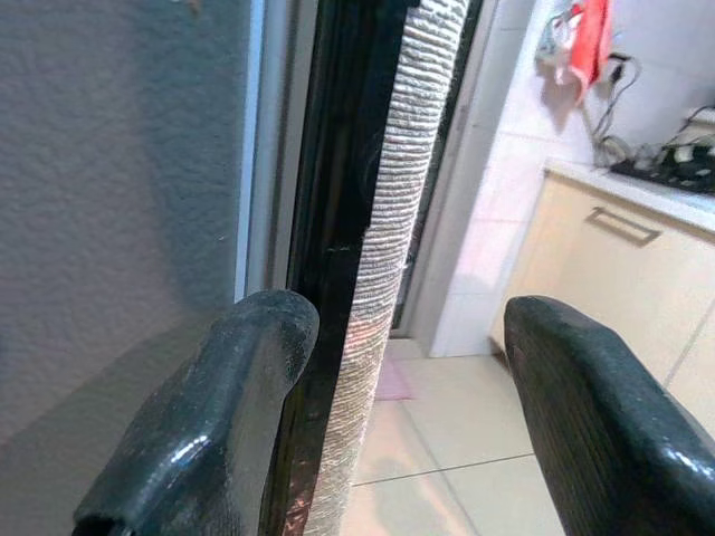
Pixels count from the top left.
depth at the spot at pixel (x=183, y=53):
8.6cm.
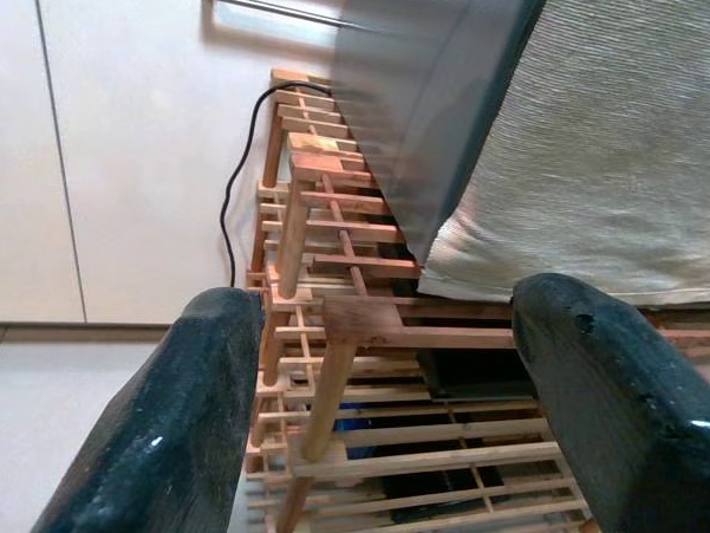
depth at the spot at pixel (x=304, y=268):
61.3cm.
